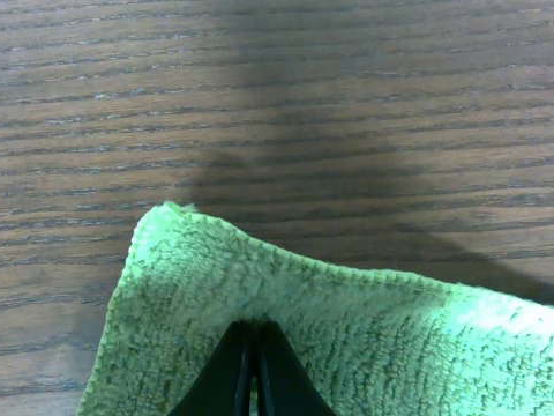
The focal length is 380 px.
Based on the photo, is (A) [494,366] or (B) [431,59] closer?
(A) [494,366]

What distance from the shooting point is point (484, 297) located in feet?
0.323

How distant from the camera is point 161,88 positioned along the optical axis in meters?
0.112

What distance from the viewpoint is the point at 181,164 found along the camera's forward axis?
0.353 ft

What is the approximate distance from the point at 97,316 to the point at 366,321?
0.071 meters

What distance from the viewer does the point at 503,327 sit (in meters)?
0.099

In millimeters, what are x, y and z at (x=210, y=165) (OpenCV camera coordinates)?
(-19, -12, 108)

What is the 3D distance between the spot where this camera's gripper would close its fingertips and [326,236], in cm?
3.6

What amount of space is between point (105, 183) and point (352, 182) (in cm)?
7.1

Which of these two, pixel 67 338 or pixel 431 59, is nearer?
pixel 67 338

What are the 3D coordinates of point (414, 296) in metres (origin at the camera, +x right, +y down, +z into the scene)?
(0.035, 0.022, 0.097)

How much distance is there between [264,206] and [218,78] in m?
0.042

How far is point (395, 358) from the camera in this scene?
96 mm

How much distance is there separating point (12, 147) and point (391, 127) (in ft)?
0.371

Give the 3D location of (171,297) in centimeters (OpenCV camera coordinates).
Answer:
(-2.7, 2.3, 9.4)

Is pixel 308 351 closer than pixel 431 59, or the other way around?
pixel 308 351

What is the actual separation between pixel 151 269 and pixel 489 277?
0.092m

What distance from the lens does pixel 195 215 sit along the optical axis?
0.316ft

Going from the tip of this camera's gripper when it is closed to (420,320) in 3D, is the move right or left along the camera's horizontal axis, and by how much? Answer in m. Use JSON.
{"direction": "right", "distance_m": 0.044}

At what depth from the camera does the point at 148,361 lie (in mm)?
92

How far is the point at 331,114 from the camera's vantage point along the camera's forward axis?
4.49 inches

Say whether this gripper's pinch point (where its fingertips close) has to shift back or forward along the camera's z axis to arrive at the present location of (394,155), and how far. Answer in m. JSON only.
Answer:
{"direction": "forward", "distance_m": 0.018}

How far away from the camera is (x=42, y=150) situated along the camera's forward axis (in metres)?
0.105

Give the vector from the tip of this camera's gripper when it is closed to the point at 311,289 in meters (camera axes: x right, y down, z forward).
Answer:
(0.016, -0.013, 0.001)

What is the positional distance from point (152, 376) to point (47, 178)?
0.063m
